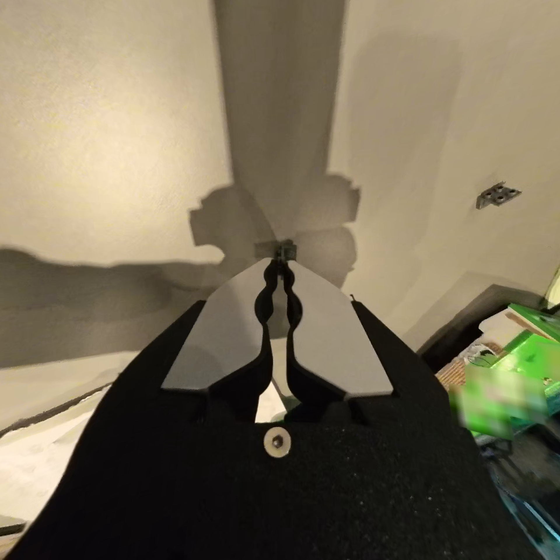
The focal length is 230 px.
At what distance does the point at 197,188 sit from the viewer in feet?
0.375

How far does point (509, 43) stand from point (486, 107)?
0.025m

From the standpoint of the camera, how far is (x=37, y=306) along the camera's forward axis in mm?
127

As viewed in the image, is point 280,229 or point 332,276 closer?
point 280,229

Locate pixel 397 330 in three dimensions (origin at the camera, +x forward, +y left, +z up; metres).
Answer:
(0.244, -0.122, -0.052)

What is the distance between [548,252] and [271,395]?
0.308 m

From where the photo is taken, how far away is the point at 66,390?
0.552 ft

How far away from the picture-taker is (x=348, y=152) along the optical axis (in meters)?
0.123

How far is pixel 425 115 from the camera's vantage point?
0.402 ft

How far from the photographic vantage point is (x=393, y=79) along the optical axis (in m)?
0.109

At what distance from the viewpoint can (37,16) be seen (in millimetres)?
73

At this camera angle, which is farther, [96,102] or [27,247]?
[27,247]

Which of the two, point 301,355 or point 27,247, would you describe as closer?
point 301,355

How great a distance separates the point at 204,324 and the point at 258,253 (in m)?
0.071

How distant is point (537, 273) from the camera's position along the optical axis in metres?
0.251

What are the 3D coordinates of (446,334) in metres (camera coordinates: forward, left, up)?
(0.279, -0.197, -0.065)

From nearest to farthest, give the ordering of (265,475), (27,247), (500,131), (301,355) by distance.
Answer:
(265,475)
(301,355)
(27,247)
(500,131)

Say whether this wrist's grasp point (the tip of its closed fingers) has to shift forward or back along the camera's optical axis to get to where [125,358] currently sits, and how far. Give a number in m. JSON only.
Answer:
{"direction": "forward", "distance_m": 0.023}

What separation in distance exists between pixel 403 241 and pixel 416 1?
0.392 feet

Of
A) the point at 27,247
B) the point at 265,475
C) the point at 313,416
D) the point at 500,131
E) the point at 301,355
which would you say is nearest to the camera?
the point at 265,475

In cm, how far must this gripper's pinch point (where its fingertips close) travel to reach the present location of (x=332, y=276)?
5.0

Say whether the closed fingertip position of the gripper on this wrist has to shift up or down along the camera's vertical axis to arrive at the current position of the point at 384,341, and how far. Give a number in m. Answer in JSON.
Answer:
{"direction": "down", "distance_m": 0.030}

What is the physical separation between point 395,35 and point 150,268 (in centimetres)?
15.9

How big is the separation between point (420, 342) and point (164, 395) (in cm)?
29.0

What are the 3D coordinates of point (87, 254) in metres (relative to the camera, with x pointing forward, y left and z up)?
(0.118, 0.097, 0.013)

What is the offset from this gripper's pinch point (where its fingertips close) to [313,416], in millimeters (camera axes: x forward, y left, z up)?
(84, -32, -142)

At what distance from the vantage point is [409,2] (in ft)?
0.310
